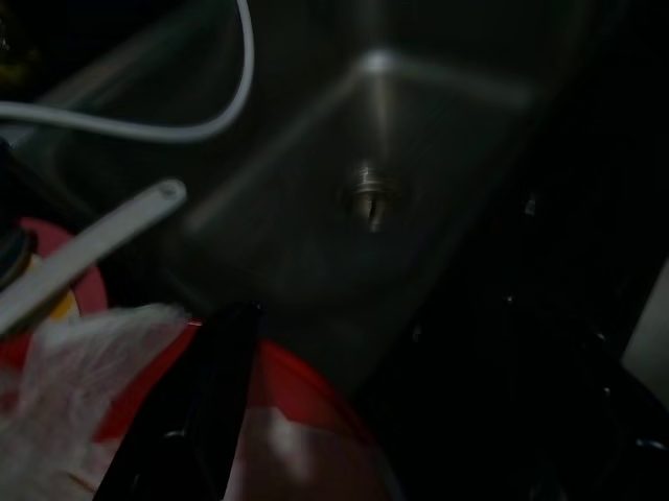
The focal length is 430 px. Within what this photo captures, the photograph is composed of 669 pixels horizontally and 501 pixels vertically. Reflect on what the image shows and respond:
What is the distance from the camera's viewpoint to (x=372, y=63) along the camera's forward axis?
0.622m

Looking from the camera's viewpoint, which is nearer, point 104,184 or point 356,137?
point 104,184

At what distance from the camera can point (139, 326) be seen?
131 millimetres

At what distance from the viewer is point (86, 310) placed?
7.28 inches

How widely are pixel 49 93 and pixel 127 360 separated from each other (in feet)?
1.191

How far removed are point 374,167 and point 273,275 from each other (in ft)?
0.635

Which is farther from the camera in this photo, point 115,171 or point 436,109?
point 436,109

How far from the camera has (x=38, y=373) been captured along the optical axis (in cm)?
13.4

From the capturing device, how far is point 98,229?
0.676 ft

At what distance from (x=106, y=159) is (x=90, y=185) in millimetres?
37

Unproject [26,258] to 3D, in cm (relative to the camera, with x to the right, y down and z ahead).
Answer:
(-15.2, 0.5, 20.8)

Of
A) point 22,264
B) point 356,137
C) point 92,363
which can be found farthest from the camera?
point 356,137

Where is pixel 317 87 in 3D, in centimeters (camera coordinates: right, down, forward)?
(-2.7, -22.4, 59.2)

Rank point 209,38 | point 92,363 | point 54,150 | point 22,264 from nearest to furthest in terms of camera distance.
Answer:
point 92,363 → point 22,264 → point 54,150 → point 209,38

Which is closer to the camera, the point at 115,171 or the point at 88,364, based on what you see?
the point at 88,364

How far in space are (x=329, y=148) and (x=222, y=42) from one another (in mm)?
182

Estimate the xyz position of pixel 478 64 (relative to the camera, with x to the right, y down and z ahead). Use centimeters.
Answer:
(18.7, -24.3, 56.1)

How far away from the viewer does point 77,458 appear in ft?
0.412

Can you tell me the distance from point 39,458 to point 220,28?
0.454m

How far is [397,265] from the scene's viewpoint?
0.462 metres

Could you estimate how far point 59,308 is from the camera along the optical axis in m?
0.191

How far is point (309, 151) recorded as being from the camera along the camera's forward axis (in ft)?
1.884
